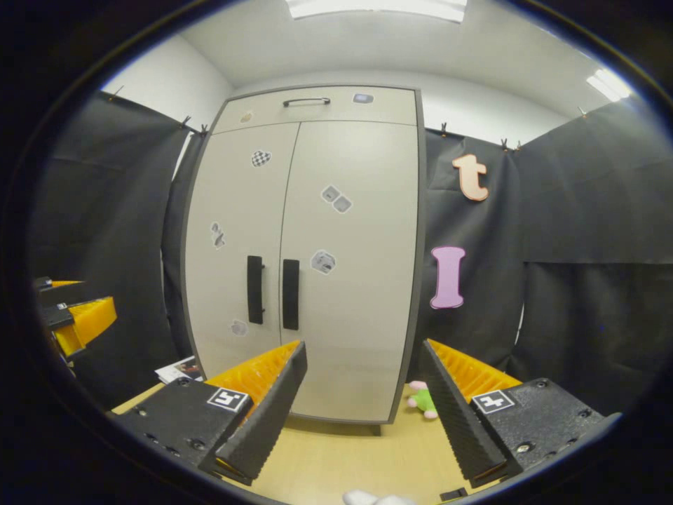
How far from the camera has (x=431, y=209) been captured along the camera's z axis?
924 millimetres

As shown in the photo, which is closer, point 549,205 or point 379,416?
point 379,416

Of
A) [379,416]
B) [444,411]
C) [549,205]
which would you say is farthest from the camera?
[549,205]

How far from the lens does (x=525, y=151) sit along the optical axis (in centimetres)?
79.5

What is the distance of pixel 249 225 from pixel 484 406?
1.497ft

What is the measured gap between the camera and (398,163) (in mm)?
393

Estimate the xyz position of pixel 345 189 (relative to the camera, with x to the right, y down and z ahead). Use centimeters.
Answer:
(1.4, -13.4, 40.5)

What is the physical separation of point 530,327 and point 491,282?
1.162ft

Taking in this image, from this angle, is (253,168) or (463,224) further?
(463,224)

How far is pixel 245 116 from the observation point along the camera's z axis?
448 mm

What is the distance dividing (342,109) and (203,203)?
394mm

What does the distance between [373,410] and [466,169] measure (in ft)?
3.859

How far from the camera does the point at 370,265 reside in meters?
0.397

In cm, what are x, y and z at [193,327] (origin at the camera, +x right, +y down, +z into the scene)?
(-35.9, 20.3, 44.6)

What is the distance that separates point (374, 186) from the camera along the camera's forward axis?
1.306ft

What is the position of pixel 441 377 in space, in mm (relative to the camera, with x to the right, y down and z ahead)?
(53, 75, 92)

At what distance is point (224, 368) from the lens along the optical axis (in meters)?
0.448

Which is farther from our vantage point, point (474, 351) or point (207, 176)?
point (474, 351)

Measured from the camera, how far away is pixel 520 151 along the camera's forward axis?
2.743 feet

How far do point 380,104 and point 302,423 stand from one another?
1.080 metres

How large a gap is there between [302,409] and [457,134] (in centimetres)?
148.5

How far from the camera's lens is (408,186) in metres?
0.388

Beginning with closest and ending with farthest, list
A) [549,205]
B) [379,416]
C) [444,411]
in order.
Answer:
[444,411] → [379,416] → [549,205]
